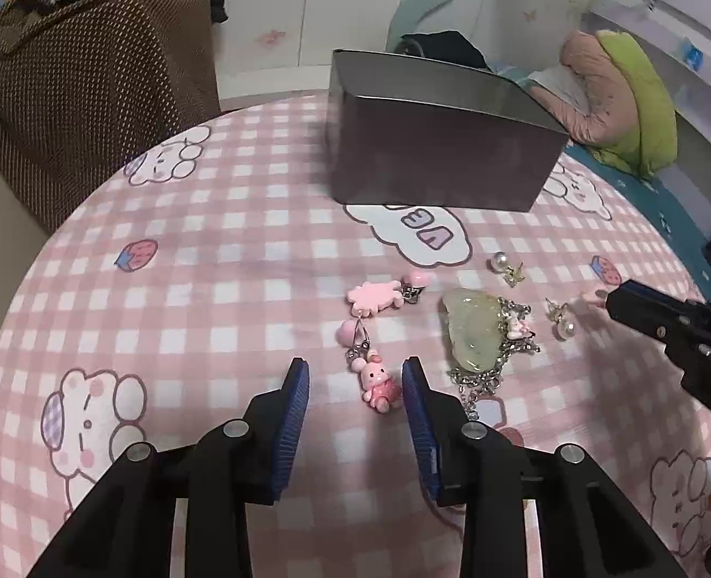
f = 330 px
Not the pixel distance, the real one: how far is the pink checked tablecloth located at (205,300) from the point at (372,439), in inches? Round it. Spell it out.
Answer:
Four inches.
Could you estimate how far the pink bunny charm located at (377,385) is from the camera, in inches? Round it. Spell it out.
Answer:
Five inches.
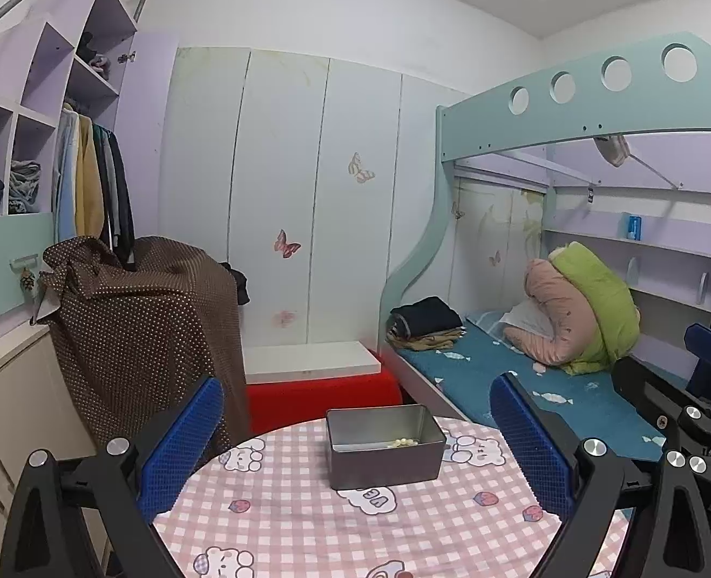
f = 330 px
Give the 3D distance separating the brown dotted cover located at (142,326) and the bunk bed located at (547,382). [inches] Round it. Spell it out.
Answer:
Fifty-eight inches.
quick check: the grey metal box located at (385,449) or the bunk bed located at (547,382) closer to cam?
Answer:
The grey metal box.
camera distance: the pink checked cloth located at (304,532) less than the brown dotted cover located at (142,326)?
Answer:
Yes.
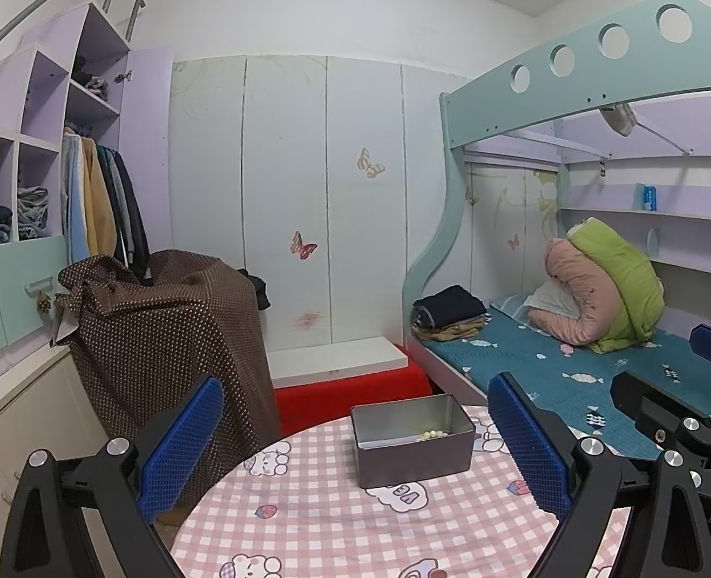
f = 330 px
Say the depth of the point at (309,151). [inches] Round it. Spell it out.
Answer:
Fifty-nine inches.
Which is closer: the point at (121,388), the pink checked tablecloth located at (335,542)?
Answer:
The pink checked tablecloth located at (335,542).
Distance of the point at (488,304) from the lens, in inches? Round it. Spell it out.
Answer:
Seventy-five inches.
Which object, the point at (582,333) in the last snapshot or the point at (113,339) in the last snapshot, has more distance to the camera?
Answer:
The point at (582,333) in the last snapshot.
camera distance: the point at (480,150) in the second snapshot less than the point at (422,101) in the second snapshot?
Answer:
Yes.
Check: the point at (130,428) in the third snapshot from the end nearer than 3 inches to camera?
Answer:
No.
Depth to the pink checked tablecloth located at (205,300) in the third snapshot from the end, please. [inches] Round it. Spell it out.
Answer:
Six inches.
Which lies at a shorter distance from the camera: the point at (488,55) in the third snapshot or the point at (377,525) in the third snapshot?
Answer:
The point at (377,525) in the third snapshot.
